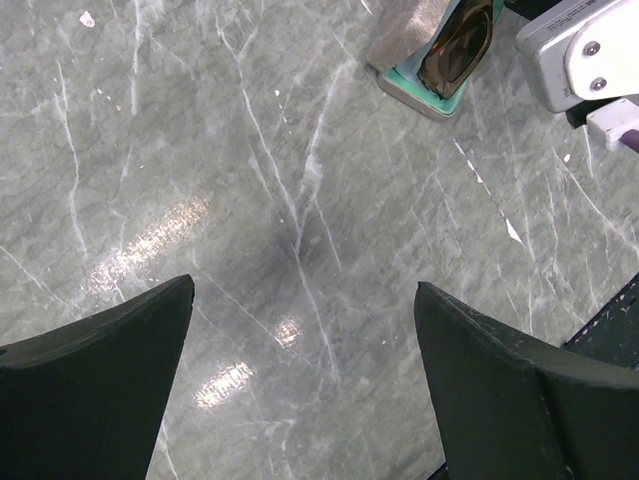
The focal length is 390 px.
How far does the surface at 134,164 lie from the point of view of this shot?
271 mm.
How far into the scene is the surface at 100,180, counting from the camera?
266 mm.
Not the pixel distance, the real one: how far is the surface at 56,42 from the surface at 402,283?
300 mm.
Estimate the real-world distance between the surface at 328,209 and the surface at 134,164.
143 mm.
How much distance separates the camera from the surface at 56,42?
259 mm.
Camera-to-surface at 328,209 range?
301 mm.
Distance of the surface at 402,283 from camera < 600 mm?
Yes.
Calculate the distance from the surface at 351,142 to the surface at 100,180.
183 mm.
